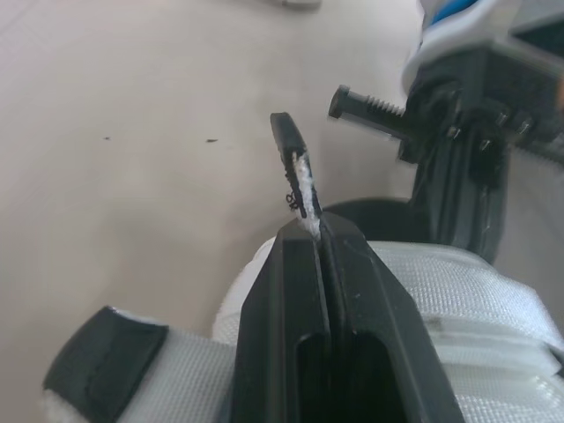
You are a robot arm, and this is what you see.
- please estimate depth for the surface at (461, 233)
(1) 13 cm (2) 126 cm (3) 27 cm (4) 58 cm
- (1)
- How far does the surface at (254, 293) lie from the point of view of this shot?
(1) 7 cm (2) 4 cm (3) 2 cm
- (1)
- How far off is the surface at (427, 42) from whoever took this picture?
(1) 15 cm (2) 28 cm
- (1)
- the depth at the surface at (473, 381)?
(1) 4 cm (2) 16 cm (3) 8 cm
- (3)
